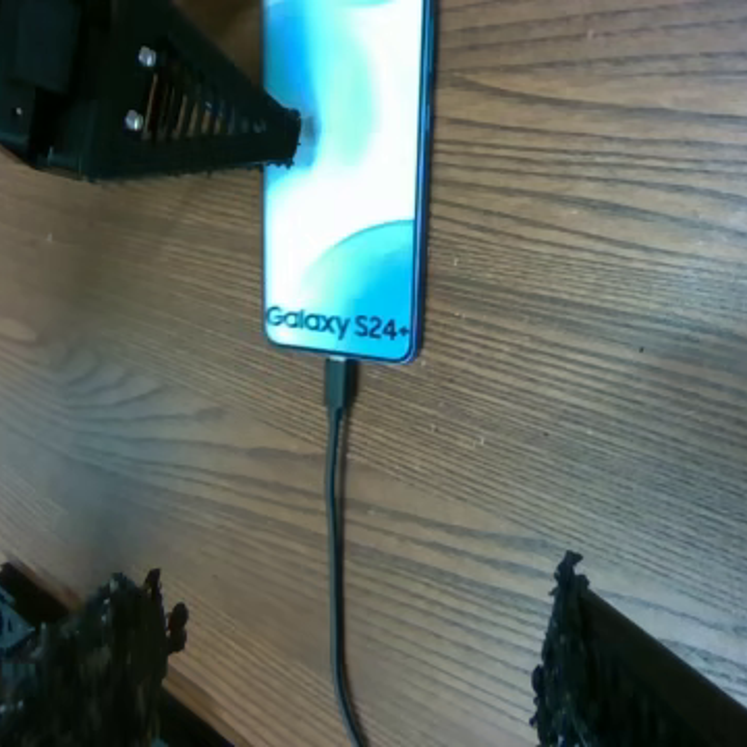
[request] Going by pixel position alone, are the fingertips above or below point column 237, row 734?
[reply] above
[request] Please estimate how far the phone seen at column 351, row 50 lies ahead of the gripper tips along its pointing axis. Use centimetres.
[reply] 22.1
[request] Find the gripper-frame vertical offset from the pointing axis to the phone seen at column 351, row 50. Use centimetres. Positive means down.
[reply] -7.6
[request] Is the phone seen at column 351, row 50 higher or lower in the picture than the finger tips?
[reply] higher
